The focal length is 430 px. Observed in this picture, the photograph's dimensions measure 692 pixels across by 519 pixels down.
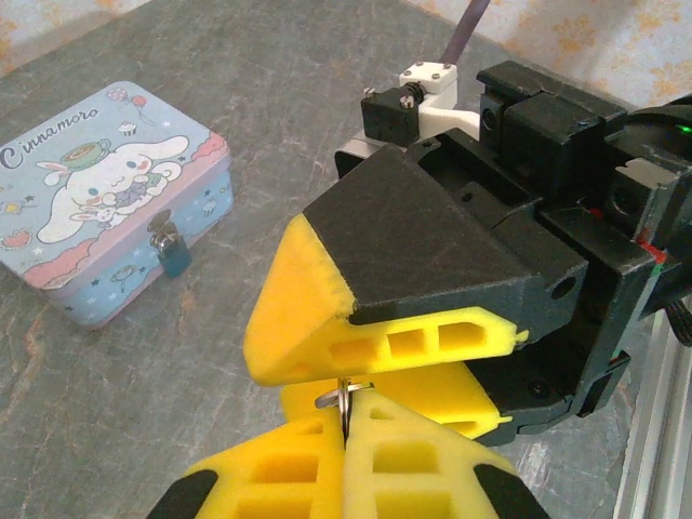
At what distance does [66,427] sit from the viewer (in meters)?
0.291

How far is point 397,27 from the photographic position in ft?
1.991

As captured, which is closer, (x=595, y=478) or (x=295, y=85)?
(x=595, y=478)

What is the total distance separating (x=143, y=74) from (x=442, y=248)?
1.700 feet

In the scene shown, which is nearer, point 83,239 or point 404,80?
point 404,80

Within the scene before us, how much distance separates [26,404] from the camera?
11.60 inches

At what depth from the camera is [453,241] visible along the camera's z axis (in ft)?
0.288

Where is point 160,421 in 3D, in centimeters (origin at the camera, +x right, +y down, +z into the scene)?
(-12.8, 11.4, 30.0)

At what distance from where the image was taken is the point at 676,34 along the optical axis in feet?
1.730

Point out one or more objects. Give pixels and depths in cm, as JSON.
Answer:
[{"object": "key", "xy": [346, 396], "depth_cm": 8.9}, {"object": "light-blue cartoon tin", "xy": [103, 184], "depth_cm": 30.9}, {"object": "small dark padlock", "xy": [171, 253], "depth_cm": 34.3}]

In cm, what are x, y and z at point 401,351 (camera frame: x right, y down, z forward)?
(1.4, 2.1, 9.6)

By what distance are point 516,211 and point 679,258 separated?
4.9cm

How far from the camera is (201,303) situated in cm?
35.1

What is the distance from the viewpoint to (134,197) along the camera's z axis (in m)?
0.308

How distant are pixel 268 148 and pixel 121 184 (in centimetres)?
17.5

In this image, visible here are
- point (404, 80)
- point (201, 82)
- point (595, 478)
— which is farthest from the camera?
point (201, 82)

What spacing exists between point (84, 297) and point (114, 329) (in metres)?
0.048

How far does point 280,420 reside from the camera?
0.311 m
